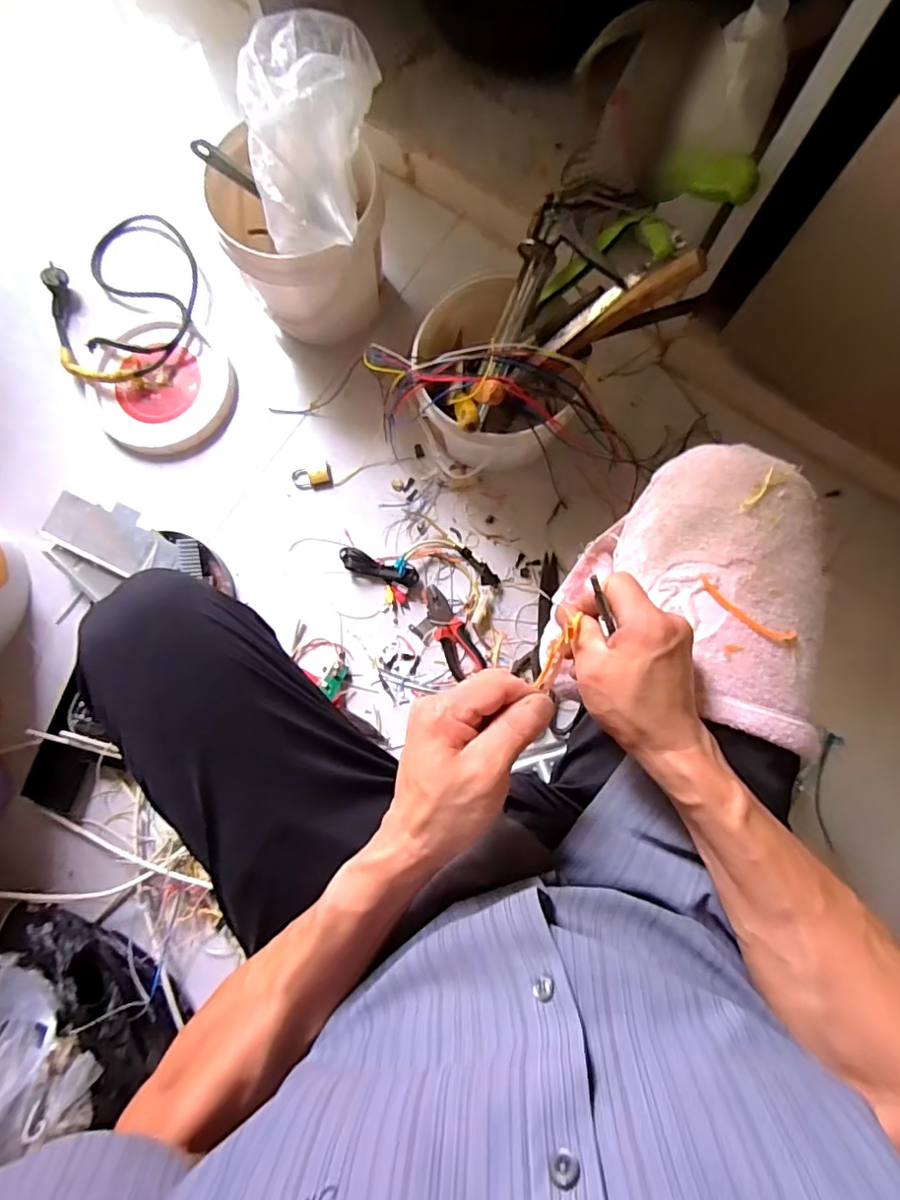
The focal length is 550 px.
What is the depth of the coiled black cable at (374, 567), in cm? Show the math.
Edges: (340, 559), (419, 578)
Actual size ≈ 12.4 cm
Size in the image = √((419 - 340)² + (578 - 559)²) = 81 px
Distance from the camera = focal length · actual size / size in the image = 550 · 12.4 / 81 = 84.2 cm
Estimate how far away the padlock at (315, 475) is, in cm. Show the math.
Edges: (293, 483), (332, 475)
Actual size ≈ 6.3 cm
Size in the image = √((332 - 293)² + (483 - 475)²) = 40 px
Distance from the camera = focal length · actual size / size in the image = 550 · 6.3 / 40 = 86.6 cm
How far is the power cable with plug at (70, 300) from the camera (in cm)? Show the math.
Edges: (122, 221), (122, 385)
Actual size ≈ 26.7 cm
Size in the image = 385 - 221 = 164 px
Distance from the camera = focal length · actual size / size in the image = 550 · 26.7 / 164 = 89.5 cm
